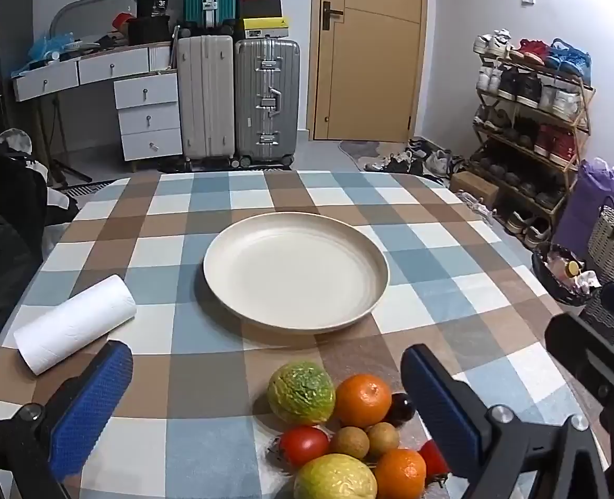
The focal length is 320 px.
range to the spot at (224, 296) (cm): 34.2
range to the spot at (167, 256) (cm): 41.1
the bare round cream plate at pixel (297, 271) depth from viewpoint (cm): 40.4
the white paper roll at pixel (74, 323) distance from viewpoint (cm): 23.9
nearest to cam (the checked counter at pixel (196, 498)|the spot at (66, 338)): checked counter at pixel (196, 498)
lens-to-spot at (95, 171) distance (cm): 178.5
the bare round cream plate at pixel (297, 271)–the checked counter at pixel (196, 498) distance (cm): 28.6
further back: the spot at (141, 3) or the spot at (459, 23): spot at (459, 23)
